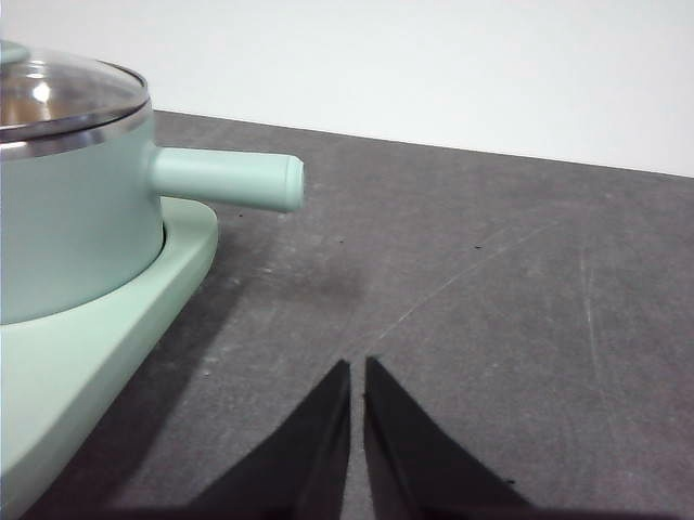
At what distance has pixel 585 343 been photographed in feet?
1.159

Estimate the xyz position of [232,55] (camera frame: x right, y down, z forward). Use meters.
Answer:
(-0.176, -0.291, 0.703)

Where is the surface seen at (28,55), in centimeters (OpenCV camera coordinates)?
(-16.1, -10.0, 24.1)

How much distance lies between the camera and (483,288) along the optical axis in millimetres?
403

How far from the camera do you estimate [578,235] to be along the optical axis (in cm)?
50.5

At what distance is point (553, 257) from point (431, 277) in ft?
0.437

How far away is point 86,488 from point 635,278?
44.0 centimetres

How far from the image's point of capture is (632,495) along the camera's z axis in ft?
0.823

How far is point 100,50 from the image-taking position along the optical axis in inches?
28.44

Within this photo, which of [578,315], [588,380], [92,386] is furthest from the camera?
[578,315]

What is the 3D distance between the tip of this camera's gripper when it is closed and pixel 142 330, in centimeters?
16.9

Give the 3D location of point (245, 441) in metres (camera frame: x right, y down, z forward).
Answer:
(-0.058, 0.096, 0.257)

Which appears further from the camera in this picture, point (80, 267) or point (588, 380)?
point (588, 380)

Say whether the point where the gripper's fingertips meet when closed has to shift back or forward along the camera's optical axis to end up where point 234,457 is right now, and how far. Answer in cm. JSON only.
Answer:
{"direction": "forward", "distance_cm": 12.5}

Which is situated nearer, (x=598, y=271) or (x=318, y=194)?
(x=598, y=271)

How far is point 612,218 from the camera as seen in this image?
55.2 cm

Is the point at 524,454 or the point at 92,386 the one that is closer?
the point at 92,386

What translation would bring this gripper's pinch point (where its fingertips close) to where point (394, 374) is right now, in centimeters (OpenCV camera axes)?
(2.3, 4.4, 18.7)

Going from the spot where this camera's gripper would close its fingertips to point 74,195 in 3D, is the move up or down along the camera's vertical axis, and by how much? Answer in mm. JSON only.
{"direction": "up", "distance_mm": 58}

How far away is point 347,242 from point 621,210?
34.4 cm

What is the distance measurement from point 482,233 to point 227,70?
45.9 cm

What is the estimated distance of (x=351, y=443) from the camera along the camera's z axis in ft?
0.863

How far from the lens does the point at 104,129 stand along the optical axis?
0.744ft

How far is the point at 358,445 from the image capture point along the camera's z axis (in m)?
0.262

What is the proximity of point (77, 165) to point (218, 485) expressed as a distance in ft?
0.644

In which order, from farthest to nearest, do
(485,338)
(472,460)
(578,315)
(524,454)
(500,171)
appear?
(500,171) → (578,315) → (485,338) → (524,454) → (472,460)

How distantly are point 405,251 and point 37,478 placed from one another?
322 millimetres
